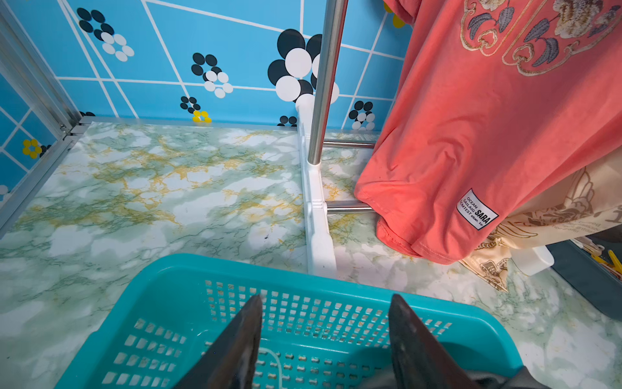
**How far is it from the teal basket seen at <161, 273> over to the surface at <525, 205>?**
0.49 m

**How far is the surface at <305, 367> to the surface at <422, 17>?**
0.48 m

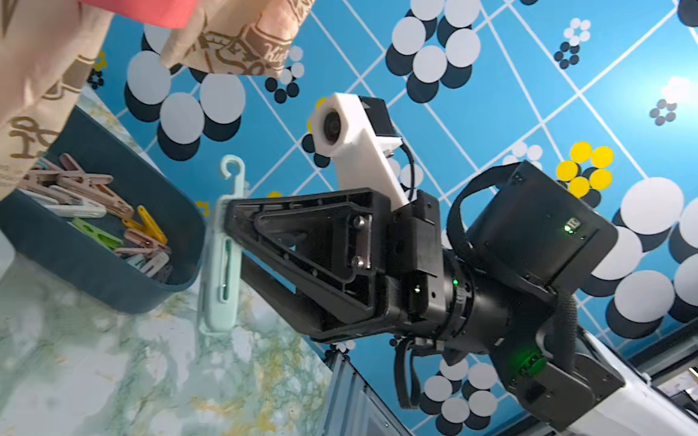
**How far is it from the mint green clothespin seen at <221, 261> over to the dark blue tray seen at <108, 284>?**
0.26 m

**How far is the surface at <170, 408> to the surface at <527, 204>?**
0.37 m

